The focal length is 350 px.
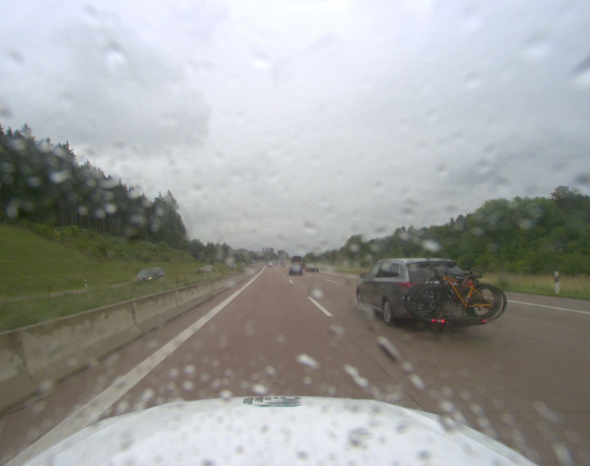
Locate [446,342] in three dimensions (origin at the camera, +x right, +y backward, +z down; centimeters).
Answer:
(284, -684, 208)

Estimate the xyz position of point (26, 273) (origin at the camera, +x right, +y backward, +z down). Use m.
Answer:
(-31.48, -38.58, 4.72)

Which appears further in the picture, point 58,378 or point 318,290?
point 318,290

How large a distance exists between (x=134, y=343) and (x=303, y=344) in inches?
131

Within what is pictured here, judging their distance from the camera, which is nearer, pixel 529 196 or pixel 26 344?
pixel 26 344

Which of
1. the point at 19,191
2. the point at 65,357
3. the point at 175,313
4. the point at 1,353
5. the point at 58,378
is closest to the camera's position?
the point at 1,353

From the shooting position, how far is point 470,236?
51517mm

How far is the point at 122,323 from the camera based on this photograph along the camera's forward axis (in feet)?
22.2

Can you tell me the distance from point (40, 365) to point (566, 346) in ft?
27.3

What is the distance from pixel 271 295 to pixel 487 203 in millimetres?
46226

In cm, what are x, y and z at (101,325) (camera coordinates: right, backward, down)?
(-349, -594, 163)

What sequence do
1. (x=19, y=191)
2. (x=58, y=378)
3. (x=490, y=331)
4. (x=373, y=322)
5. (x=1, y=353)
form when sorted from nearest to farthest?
(x=1, y=353) → (x=58, y=378) → (x=490, y=331) → (x=373, y=322) → (x=19, y=191)

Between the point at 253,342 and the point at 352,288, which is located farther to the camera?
the point at 352,288

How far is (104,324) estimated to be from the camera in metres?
6.01

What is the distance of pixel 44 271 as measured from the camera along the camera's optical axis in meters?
42.8

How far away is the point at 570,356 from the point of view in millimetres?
5760

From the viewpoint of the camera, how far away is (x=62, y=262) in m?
51.3

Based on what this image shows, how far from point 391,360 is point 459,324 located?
5.00 feet

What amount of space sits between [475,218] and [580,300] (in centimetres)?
4070

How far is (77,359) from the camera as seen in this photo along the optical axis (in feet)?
16.1

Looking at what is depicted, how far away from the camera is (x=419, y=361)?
5.40 m

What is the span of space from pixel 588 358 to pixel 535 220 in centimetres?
4803

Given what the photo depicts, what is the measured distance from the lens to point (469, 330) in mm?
5697
